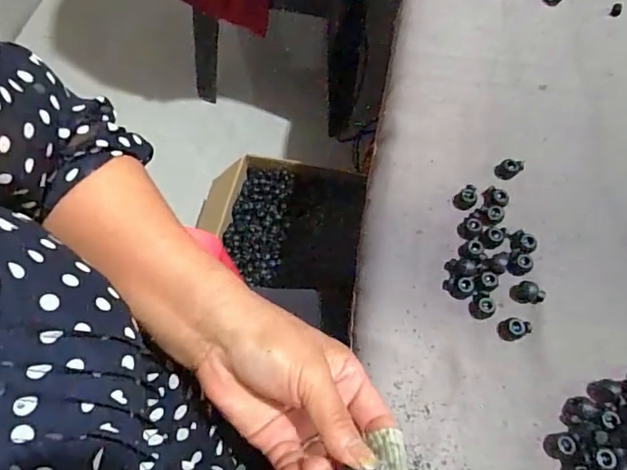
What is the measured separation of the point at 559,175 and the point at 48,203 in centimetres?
39.8

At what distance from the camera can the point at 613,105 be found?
0.47 meters

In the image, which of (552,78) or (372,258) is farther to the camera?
(552,78)

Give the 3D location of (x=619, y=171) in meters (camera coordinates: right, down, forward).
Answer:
(0.267, -0.055, 0.438)

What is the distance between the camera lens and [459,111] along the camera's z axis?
456 millimetres

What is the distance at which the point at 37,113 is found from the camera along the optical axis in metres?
0.27

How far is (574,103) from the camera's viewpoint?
1.530ft

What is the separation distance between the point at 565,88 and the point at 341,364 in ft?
1.16

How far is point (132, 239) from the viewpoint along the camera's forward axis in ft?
1.00

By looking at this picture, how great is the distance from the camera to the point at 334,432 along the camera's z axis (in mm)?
261

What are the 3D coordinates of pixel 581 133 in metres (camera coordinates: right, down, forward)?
(0.243, -0.092, 0.453)

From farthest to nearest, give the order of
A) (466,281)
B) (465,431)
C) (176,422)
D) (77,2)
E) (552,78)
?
1. (77,2)
2. (552,78)
3. (466,281)
4. (465,431)
5. (176,422)

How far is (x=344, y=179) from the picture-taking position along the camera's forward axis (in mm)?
849

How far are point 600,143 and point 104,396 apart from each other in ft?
1.47

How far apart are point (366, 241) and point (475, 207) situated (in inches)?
3.70

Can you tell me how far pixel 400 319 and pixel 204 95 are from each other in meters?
0.94

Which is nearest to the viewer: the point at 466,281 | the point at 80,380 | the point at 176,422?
the point at 80,380

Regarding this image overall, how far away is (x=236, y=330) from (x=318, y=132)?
35.62 inches

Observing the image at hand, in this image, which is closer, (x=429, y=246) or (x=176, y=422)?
(x=176, y=422)

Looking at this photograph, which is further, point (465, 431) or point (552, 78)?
point (552, 78)

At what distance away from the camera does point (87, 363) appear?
213 mm

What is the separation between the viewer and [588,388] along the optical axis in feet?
1.15

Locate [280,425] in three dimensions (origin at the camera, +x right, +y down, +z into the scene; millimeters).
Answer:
(-19, 112, 294)
